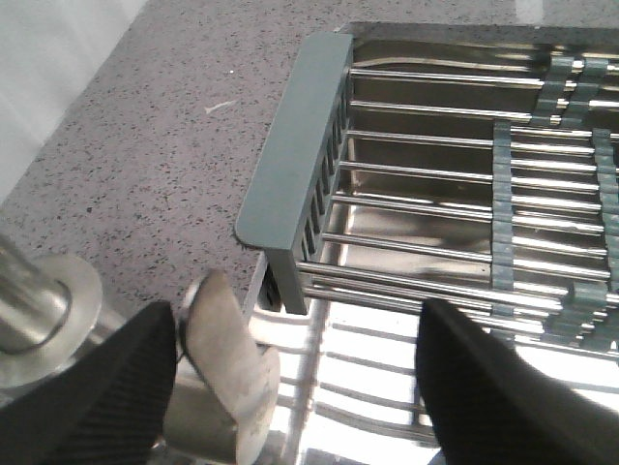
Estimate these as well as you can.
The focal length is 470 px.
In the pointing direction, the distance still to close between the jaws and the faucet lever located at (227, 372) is 0.6cm.
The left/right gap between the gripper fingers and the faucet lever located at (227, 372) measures 1.9cm to the left.
